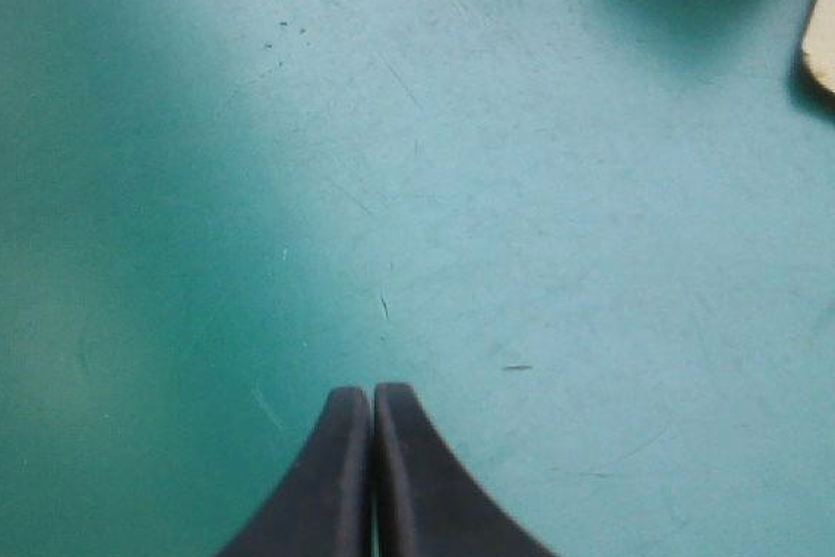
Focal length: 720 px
Q: Give the horizontal offset in the image from the fingertips to the lid at <821, 53>.
A: right by 0.177 m
Q: up or down in the cam view to aim at the lid at <821, 53>
A: up
Q: How far is it, along the gripper's heading, from the fingertips to the lid at <821, 53>?
A: 0.188 m
